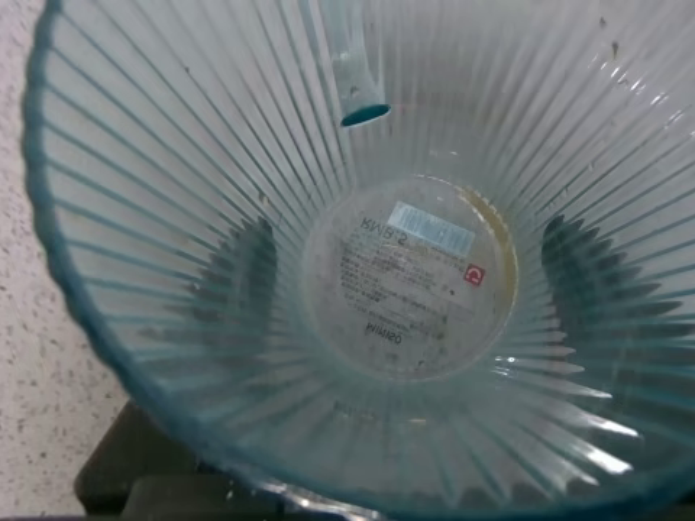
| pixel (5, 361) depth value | 22.7 cm. |
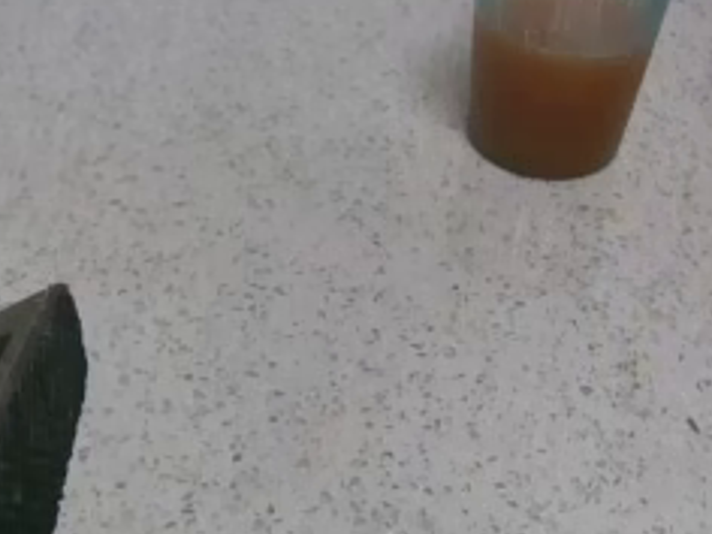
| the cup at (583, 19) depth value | 38.3 cm. |
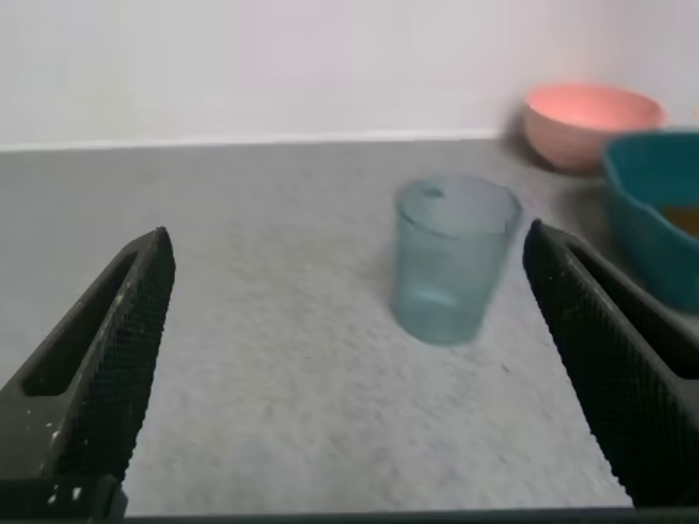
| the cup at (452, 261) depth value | 32.2 cm. |
